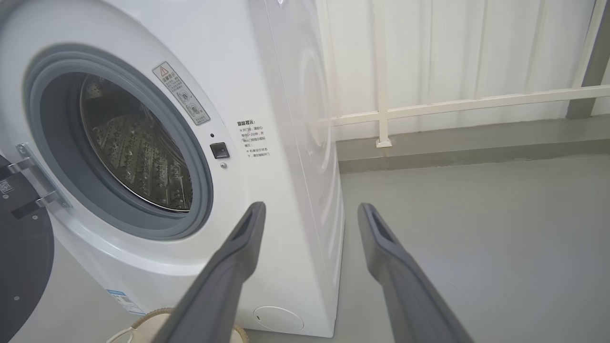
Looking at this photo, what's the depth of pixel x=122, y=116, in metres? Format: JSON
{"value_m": 0.524}
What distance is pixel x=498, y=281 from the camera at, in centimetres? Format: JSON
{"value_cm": 52.1}
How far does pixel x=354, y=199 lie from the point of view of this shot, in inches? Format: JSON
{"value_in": 35.2}
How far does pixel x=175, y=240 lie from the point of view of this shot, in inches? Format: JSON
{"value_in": 17.3}
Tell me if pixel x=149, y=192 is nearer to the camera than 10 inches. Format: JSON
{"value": false}
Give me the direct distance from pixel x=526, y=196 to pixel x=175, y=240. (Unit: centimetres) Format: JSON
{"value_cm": 100.9}
